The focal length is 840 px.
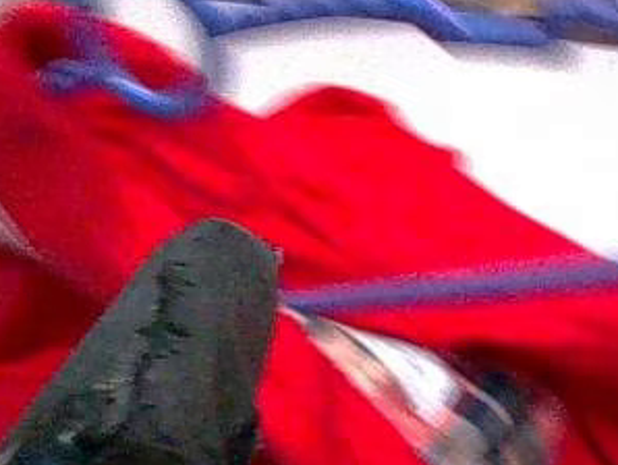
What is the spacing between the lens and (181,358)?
7.3 centimetres

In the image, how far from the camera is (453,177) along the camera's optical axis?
0.50 m

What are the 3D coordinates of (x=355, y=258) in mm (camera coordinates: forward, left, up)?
(417, -24, -13)

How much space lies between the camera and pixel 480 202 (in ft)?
1.55

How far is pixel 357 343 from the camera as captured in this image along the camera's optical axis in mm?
324

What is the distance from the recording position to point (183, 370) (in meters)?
0.07

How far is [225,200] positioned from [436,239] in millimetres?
112

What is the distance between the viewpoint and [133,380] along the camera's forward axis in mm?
68

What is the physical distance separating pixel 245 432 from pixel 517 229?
0.39m

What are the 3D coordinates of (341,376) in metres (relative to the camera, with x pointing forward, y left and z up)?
(0.301, -0.012, -0.051)

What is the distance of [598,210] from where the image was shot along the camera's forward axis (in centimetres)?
51.2

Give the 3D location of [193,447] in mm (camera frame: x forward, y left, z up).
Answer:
(69, 9, -17)

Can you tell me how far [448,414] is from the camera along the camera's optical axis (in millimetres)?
302

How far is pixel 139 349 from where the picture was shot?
7.2 cm
